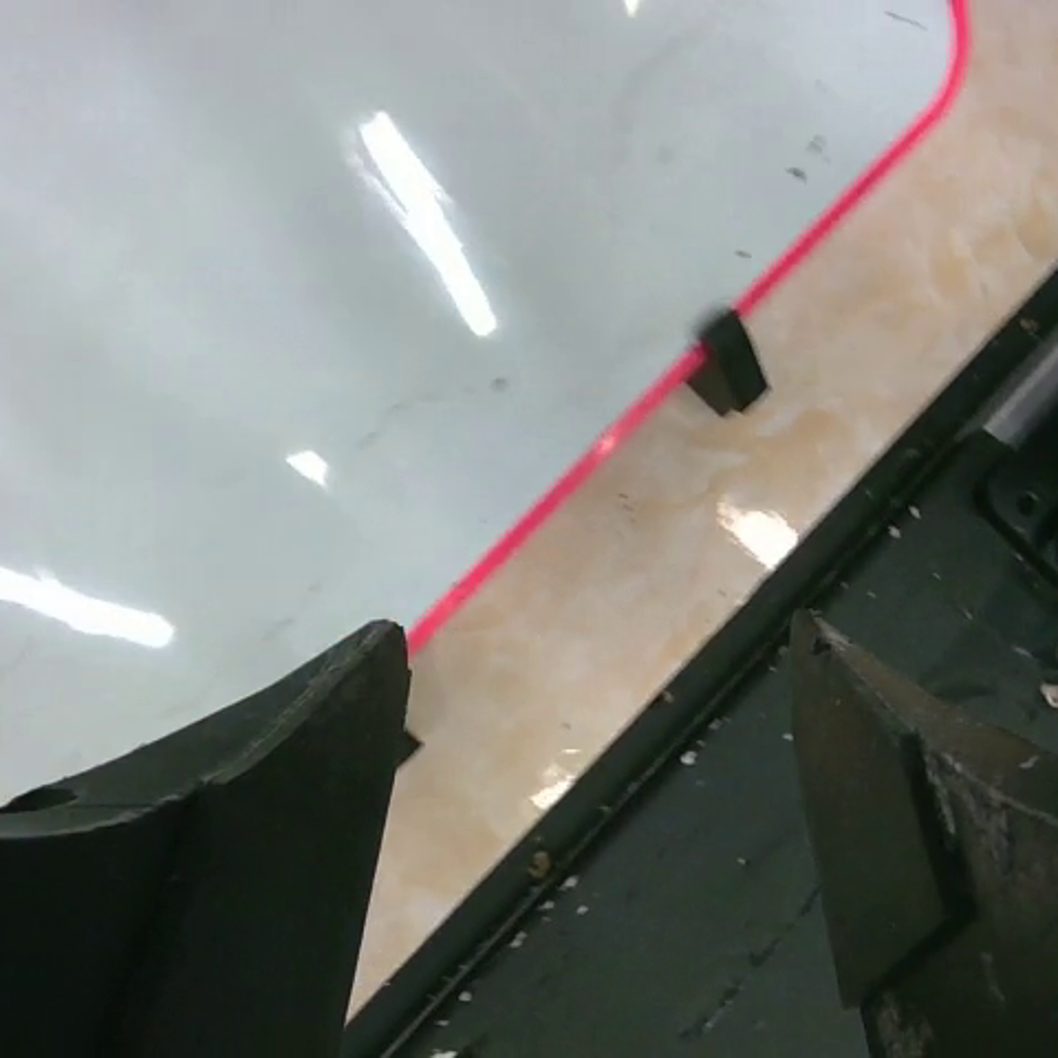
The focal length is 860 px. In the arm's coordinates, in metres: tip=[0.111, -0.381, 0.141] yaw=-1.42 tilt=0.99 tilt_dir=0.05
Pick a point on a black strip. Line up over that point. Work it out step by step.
Black strip: pixel (862, 516)
Spot straight below the gripper: (537, 636)
Gap right in the picture ≈ 0.110 m
Gap up in the picture ≈ 0.040 m
Picture right, in the arm's axes = (cos(yaw), sin(yaw)) = (cos(-1.42), sin(-1.42)) = (0.150, -0.989)
Picture up, in the arm's axes = (-sin(yaw), cos(yaw)) = (0.989, 0.150)
Move = gap right × picture right + gap up × picture up = 0.110 × (0.150, -0.989) + 0.040 × (0.989, 0.150) = (0.056, -0.103) m
Goal = tip + move = (0.111, -0.381) + (0.056, -0.103) = (0.167, -0.484) m
Distance to move = √(0.056² + (-0.103)²) = 0.117 m
Lined up already (within 0.02 m)? 0.117 ≥ 0.02, so no
